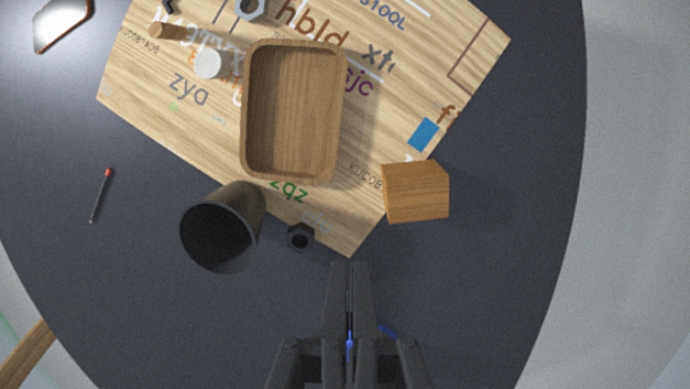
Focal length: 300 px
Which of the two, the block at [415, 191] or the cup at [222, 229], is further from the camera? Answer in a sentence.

The cup is farther.

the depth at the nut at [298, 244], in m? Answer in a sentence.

It's roughly 0.370 m from the lens.

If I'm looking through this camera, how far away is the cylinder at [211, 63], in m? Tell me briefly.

0.271 m from the camera.

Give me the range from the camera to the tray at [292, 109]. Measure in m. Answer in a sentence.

It's about 0.313 m away.

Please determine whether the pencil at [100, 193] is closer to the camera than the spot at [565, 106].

no

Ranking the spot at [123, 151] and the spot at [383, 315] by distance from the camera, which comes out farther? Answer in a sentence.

That's the spot at [383, 315].

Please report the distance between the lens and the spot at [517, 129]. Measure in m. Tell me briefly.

Close to 0.318 m.

